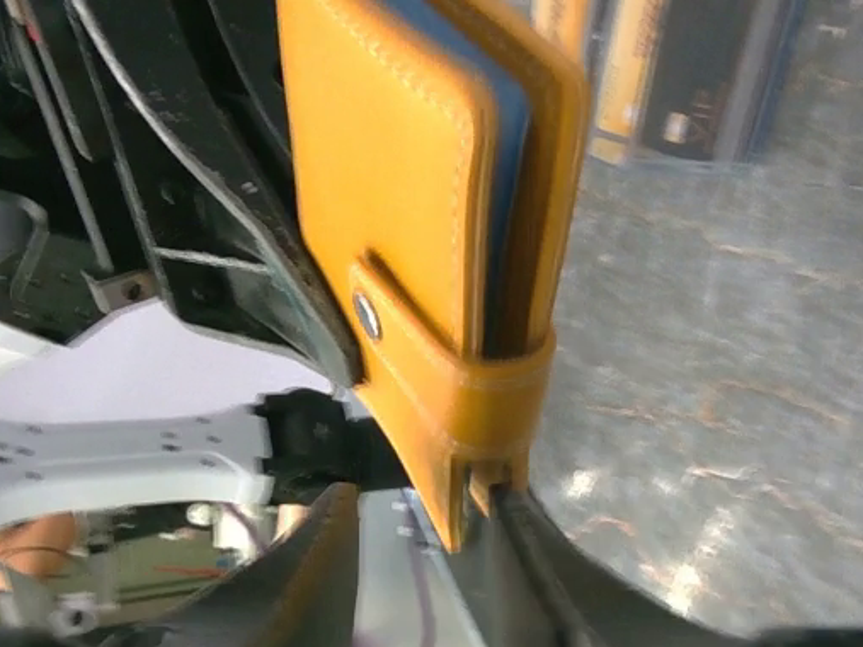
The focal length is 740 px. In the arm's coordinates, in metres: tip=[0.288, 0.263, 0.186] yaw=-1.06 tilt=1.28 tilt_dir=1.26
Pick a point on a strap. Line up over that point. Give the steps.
Strap: at (462, 409)
Spot straight below the gripper: (443, 494)
Error right in the picture ≈ 0.025 m
Error up in the picture ≈ 0.020 m
Picture right, in the arm's axes = (cos(yaw), sin(yaw)) = (cos(-1.06), sin(-1.06)) = (0.489, -0.872)
Picture up, in the arm's axes = (-sin(yaw), cos(yaw)) = (0.872, 0.489)
Move = error right * picture right + error up * picture up = 0.025 * (0.489, -0.872) + 0.020 * (0.872, 0.489) = (0.030, -0.012) m
Target = tip + move = (0.288, 0.263) + (0.030, -0.012) = (0.318, 0.251) m
Distance to move = sqrt(0.030^2 + (-0.012)^2) = 0.032 m
Lined up before moving (within 0.02 m)? 0.032 >= 0.02, so no
